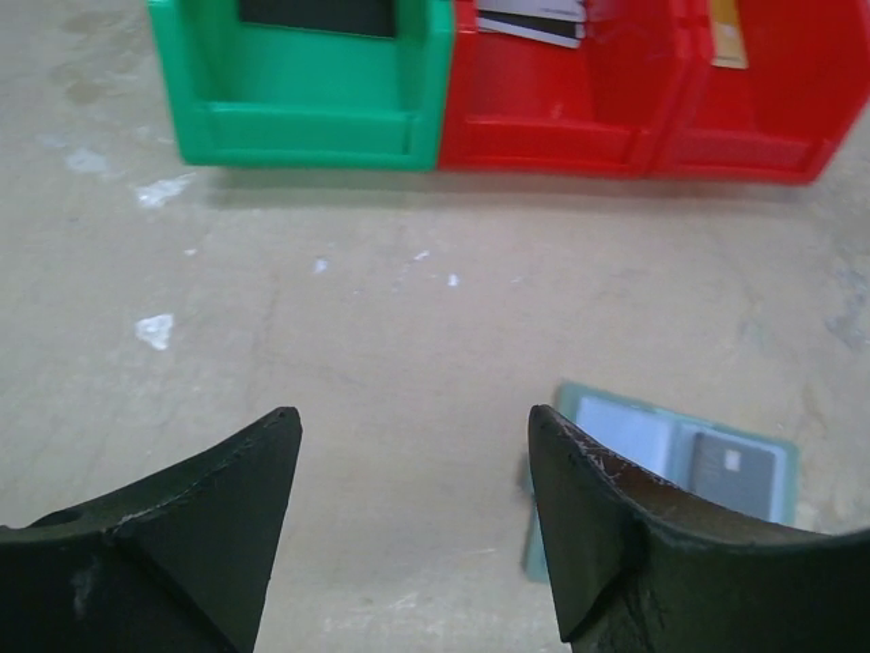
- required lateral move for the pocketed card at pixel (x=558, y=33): right
